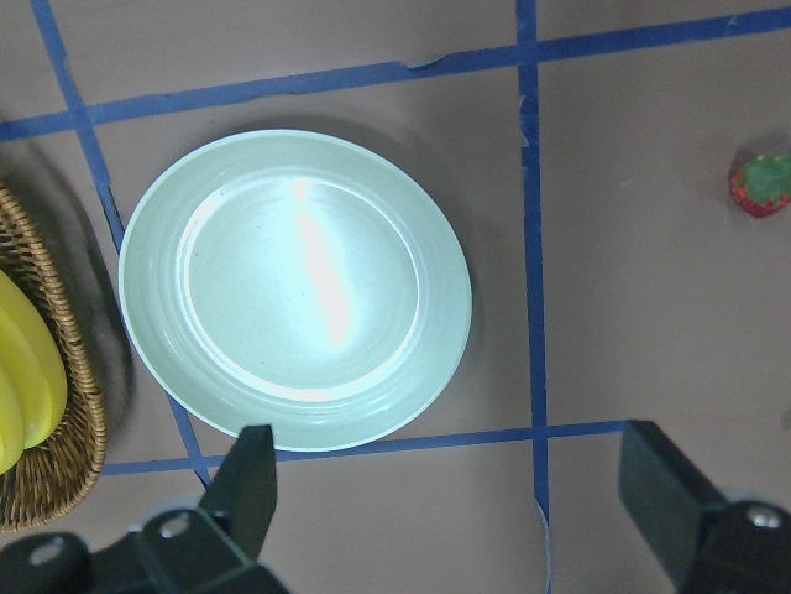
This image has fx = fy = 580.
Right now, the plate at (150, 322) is 24.1cm from the gripper tips.
